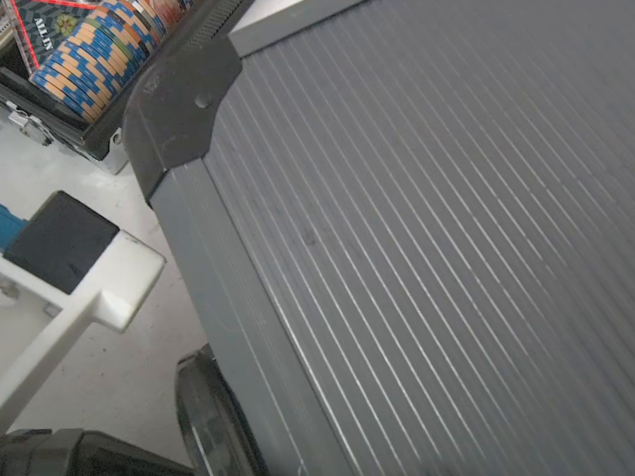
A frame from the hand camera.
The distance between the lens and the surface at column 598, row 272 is 13 centimetres.
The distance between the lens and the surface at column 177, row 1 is 25 centimetres.
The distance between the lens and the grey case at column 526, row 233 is 13 centimetres.
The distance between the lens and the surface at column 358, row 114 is 14 centimetres.
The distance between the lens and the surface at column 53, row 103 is 21 centimetres.
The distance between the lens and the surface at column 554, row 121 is 15 centimetres.
